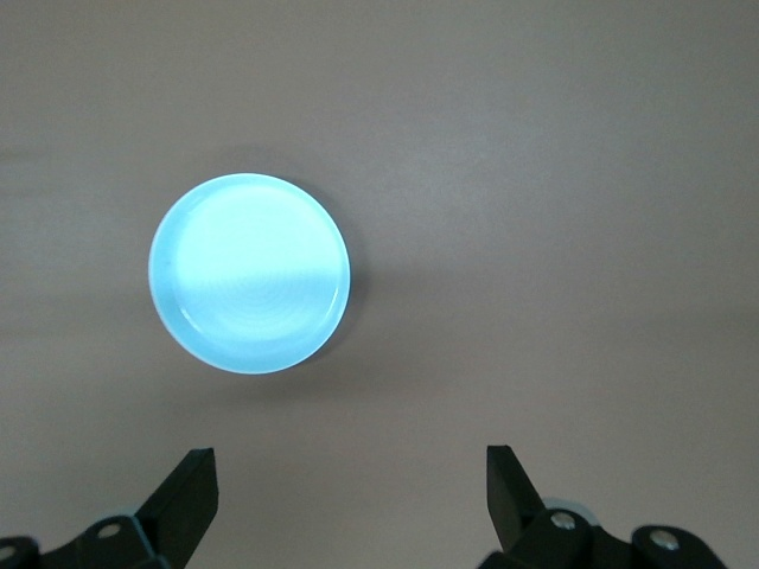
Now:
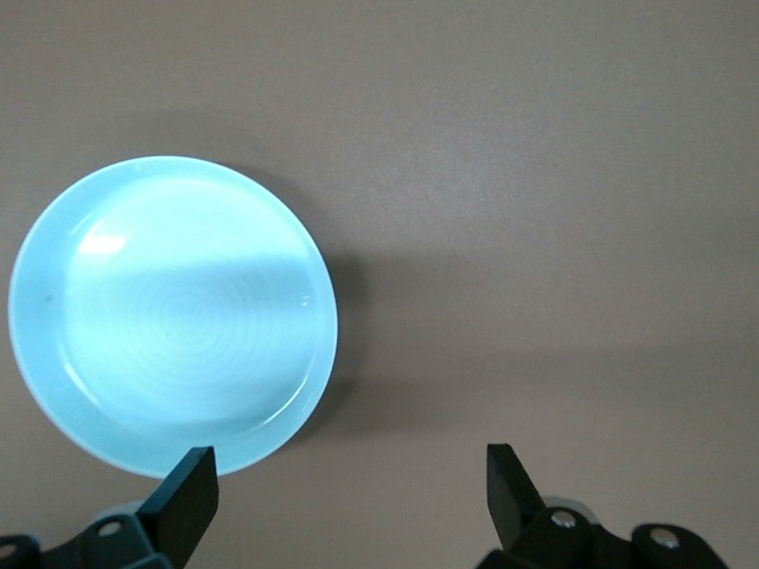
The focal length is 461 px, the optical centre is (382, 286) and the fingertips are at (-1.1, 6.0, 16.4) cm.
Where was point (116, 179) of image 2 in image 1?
[215, 188]
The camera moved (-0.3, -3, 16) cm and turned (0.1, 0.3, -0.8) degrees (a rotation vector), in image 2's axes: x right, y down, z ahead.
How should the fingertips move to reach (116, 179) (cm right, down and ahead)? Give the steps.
In image 1: (215, 188)
Lens distortion: small
Without the rotation = (215, 188) rotated by (-0.1, -0.3, 0.8) degrees = (214, 186)
Parallax in x = 214 - 116 = 98 px
Pixels from centre = 214 - 382 = -168 px
Depth = (focal length * move right - pixels from centre * move ahead) / parallax = (461 * (-0.3) - (-168) * 16) / 98 = (-138.3 - (-2688)) / 98 = 2549.7 / 98 = 26.0 cm
Right of the camera: about -15.2 cm
Down from the camera: about -6.1 cm
Offset = (right, down, depth) - fingertips = (-15.2, -6.1, 26.0) - (-1.1, 6.0, 16.4) = (-14.1, -12.1, 9.6) cm
Between the fingers? no
